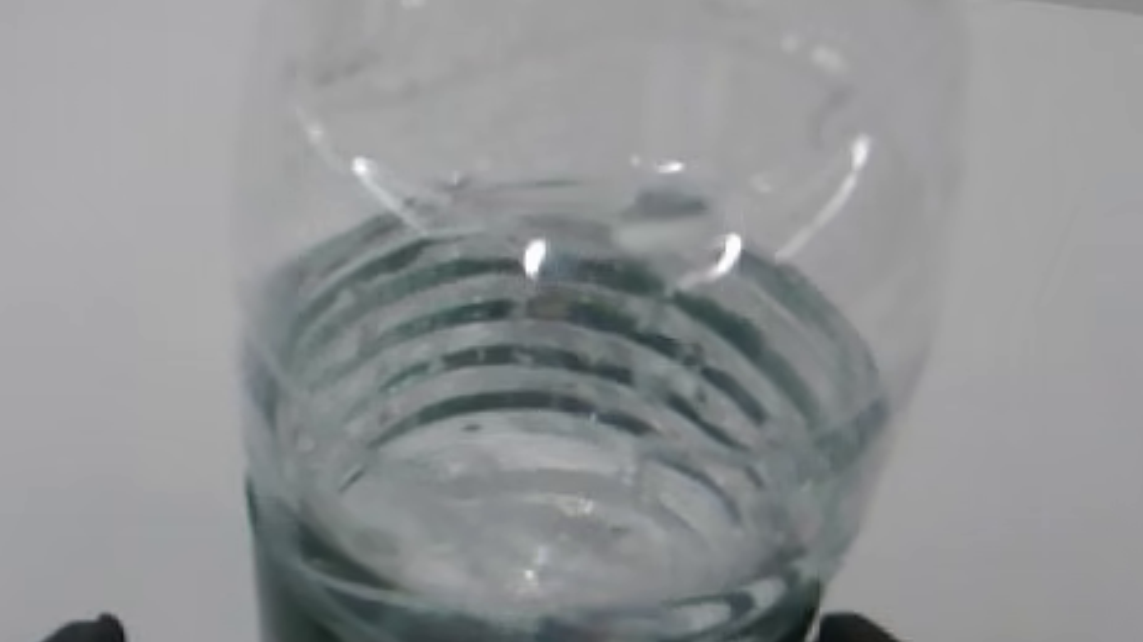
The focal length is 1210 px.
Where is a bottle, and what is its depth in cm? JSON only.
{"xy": [603, 127], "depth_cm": 33.3}
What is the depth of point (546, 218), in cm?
29.9
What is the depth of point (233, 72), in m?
0.34
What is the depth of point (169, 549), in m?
0.21
